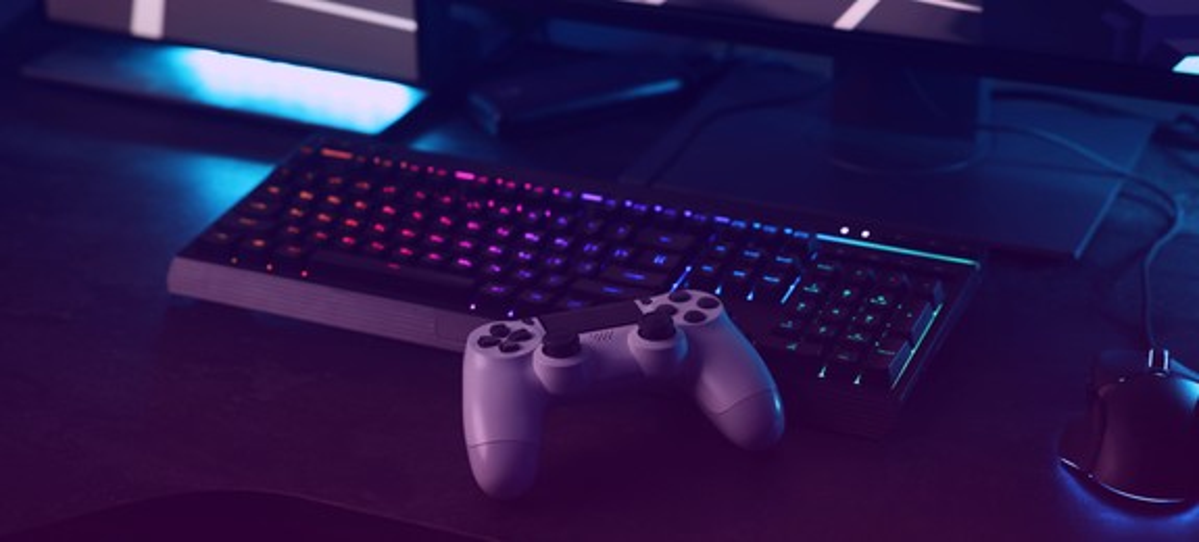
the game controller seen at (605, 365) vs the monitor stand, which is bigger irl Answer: The monitor stand.
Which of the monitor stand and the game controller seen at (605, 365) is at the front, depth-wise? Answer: The game controller.
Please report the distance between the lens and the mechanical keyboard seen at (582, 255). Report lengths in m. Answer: ~1.31 meters.
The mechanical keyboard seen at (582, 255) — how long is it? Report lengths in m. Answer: ~0.41 meters.
